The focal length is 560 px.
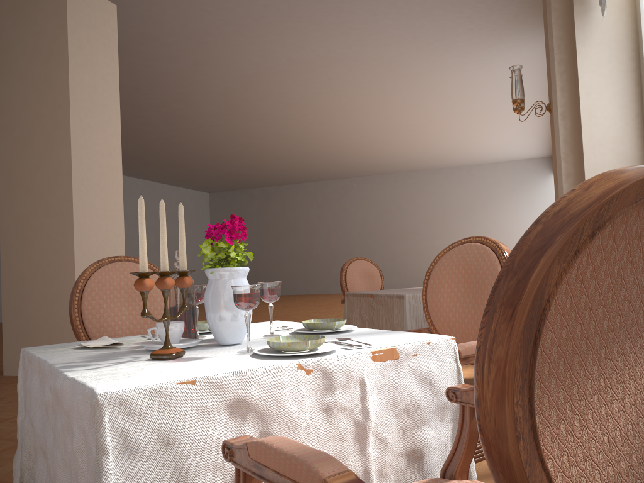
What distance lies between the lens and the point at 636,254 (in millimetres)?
591

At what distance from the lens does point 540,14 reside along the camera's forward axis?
23.6 feet

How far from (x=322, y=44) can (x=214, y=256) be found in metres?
7.20

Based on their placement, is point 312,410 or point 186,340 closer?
point 312,410

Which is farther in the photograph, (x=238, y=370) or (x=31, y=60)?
(x=31, y=60)

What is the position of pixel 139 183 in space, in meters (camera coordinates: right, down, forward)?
(-5.76, -2.06, 17.64)

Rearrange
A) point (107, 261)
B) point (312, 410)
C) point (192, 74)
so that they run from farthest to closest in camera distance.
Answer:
point (192, 74)
point (107, 261)
point (312, 410)

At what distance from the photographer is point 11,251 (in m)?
5.20

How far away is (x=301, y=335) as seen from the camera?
1.17 metres

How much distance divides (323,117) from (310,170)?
6.01 metres

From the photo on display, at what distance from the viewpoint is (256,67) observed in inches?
338

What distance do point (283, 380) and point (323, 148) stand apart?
13856 millimetres

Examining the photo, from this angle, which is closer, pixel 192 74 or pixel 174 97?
pixel 192 74

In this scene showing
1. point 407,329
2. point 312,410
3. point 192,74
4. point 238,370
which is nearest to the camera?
point 238,370

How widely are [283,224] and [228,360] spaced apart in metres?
19.3

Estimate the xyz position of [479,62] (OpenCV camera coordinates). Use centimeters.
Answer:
(249, -294, 883)

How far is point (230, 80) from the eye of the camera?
9114 millimetres

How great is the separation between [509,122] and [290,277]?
9.96m

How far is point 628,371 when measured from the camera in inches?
24.6

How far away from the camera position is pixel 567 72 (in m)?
3.76

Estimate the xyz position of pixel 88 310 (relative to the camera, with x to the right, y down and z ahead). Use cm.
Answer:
(-82, 22, 196)

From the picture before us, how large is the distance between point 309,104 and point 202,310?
571cm

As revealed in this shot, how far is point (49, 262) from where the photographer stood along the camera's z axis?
16.5 feet
